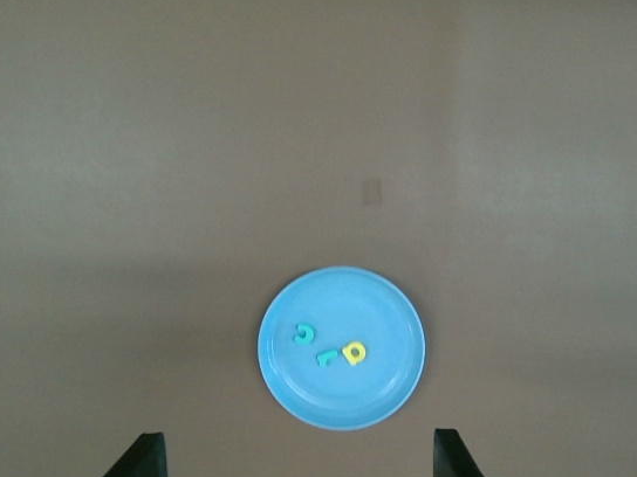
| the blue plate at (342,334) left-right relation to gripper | Right. |
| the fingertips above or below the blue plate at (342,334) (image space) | Below. |
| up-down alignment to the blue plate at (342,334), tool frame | Down: 2.0 inches. |
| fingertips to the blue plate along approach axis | 15.4 inches. |
